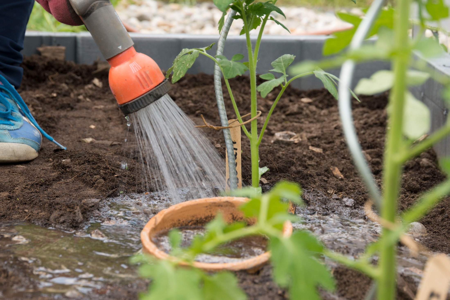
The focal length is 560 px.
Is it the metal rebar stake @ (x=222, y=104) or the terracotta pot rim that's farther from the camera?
The metal rebar stake.

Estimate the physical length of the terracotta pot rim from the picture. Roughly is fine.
Around 16 centimeters.

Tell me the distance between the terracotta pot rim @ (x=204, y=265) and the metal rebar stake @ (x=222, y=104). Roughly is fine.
Around 26 centimeters.

